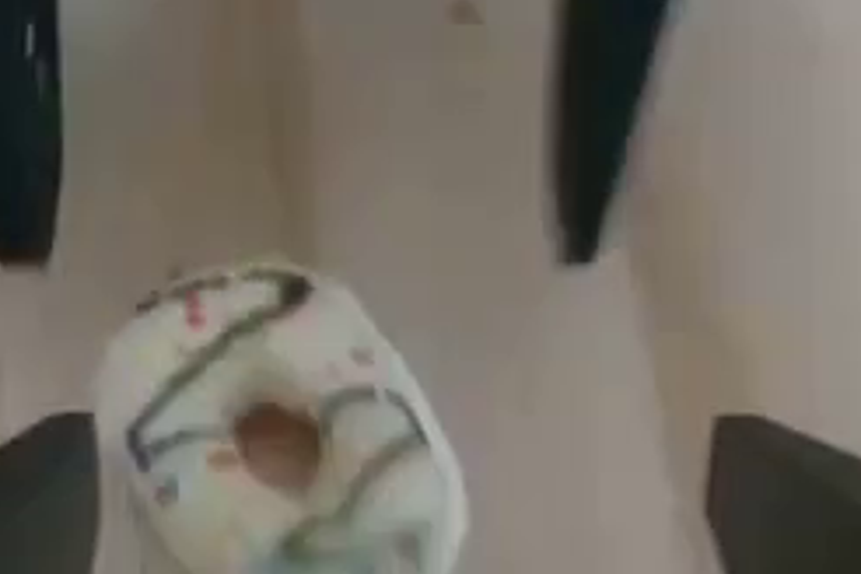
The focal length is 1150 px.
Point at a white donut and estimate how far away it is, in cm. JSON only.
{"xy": [323, 558], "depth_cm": 13.8}
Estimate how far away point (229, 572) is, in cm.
13.9
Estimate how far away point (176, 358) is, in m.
0.15
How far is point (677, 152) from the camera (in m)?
0.18
